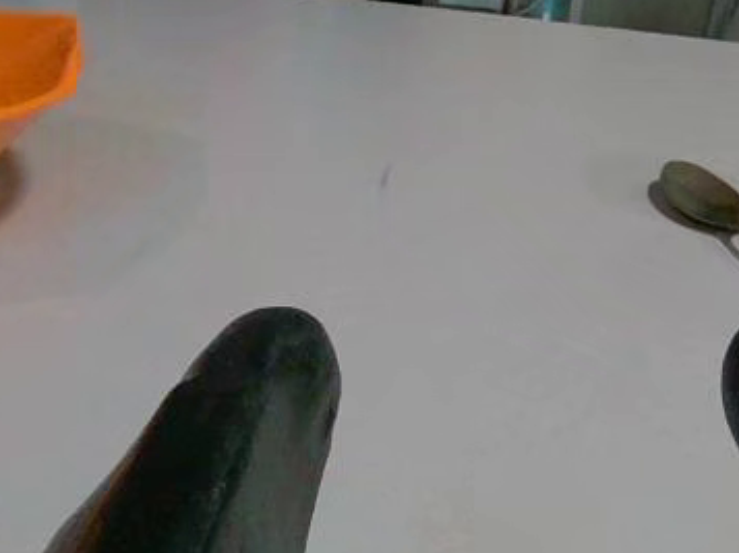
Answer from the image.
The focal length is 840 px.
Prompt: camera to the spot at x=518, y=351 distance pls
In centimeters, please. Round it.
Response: 26

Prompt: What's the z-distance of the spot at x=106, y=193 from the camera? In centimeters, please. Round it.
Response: 35

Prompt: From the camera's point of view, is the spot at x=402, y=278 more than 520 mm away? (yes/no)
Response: No.

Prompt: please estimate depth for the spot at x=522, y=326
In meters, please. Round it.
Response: 0.28

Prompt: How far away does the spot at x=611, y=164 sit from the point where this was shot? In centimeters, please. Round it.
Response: 43

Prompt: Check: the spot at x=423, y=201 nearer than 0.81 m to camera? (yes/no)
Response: Yes.

